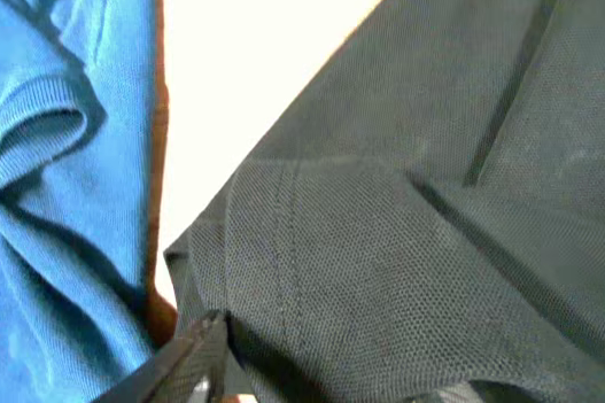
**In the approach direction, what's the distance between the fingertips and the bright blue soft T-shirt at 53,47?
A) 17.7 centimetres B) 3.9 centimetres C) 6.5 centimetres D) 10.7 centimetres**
D

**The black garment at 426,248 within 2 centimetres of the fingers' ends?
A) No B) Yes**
A

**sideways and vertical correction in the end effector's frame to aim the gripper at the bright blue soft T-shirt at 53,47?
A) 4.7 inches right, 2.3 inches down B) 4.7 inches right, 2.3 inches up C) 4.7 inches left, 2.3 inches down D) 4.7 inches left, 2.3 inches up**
D

